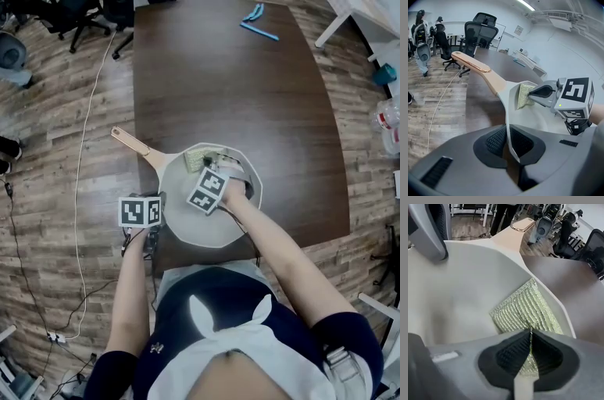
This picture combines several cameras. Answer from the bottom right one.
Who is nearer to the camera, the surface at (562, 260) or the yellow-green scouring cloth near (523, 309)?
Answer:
The yellow-green scouring cloth near (523, 309).
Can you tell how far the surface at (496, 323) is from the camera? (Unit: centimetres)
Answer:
15.5 cm.
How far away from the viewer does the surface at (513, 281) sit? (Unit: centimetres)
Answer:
11.4 cm.
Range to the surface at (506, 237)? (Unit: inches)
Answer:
4.4 in.
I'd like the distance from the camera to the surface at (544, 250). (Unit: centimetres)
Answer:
183.0 cm.
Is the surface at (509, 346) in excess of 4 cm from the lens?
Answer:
Yes.
